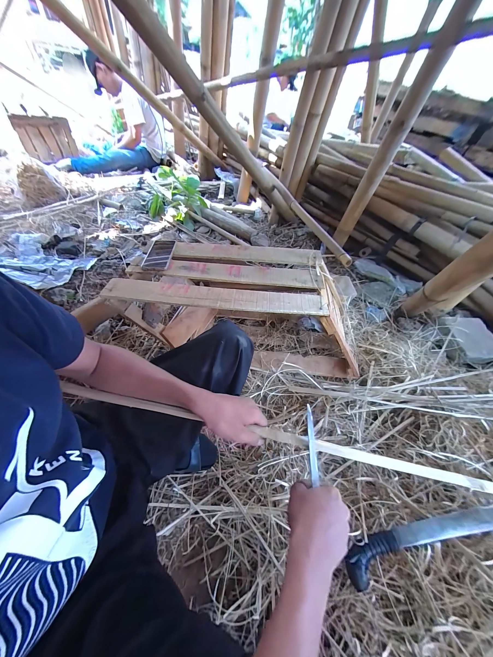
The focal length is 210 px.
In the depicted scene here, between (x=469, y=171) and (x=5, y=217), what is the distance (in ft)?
8.308

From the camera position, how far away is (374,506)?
0.520m

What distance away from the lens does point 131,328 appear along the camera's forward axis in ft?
2.712

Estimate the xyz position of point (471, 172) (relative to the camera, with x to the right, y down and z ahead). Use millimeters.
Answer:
(1217, -849, 1148)

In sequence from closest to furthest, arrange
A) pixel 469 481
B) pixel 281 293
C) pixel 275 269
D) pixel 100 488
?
pixel 100 488 < pixel 469 481 < pixel 281 293 < pixel 275 269

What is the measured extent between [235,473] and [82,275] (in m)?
1.066

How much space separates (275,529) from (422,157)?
212.9 centimetres

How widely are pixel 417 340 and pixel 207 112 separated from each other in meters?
1.174

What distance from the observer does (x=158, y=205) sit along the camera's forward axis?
140.8 cm

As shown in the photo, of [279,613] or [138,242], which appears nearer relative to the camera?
[279,613]

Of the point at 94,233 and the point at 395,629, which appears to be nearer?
the point at 395,629

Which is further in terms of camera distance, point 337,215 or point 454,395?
point 337,215

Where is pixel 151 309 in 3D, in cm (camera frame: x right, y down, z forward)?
(-29.0, -5.7, 64.7)

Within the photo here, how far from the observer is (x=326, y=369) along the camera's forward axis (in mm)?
789

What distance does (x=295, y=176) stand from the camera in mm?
1324

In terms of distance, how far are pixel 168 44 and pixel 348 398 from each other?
1176 mm

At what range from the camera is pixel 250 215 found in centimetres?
148.6

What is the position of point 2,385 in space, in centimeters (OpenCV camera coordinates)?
(-20.4, 4.7, 17.7)

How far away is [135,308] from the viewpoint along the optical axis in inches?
23.94

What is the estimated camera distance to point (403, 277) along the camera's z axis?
119.1 cm

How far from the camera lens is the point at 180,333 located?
723 millimetres

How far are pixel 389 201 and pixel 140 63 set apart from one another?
82.44 inches

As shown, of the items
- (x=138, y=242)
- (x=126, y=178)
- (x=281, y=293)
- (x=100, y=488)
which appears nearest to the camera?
(x=100, y=488)
